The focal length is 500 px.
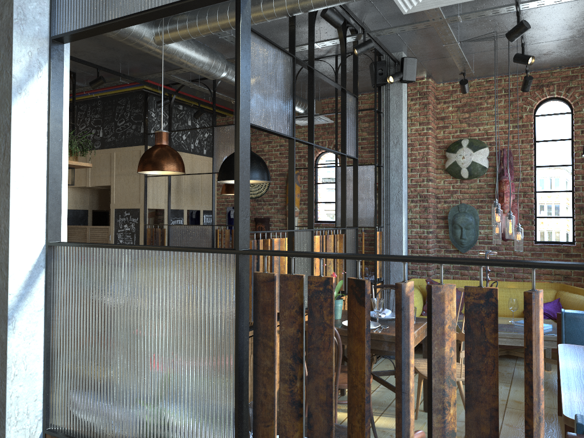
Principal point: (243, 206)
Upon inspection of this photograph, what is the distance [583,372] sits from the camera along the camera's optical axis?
2.79 m

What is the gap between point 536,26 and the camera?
4719 millimetres

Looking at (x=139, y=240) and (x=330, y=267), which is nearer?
(x=330, y=267)

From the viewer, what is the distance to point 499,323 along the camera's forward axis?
484cm

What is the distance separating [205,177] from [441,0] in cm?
548

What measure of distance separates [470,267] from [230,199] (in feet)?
12.4

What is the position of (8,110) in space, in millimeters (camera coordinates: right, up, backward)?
(-716, 288, -1524)

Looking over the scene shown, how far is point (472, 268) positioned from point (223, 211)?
3.90m

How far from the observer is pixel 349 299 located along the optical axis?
112 centimetres

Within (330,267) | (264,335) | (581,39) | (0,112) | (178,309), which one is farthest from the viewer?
(581,39)

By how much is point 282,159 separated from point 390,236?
282 cm

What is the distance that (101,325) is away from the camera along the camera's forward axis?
149 centimetres

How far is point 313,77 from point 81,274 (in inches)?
113

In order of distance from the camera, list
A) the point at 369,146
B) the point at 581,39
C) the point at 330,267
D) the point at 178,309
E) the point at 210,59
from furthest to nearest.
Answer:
the point at 369,146
the point at 581,39
the point at 210,59
the point at 330,267
the point at 178,309

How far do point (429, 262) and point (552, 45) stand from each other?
541cm

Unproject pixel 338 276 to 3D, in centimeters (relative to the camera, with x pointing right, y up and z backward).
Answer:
(82, -62, -437)

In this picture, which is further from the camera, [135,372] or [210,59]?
[210,59]

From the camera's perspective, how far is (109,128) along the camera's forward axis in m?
7.38

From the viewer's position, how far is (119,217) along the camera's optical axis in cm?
721

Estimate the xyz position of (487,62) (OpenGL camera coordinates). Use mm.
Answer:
(2801, 1657, -5801)

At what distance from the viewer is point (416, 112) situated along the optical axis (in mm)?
6476

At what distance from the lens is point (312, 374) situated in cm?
114

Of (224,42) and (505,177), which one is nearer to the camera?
(224,42)
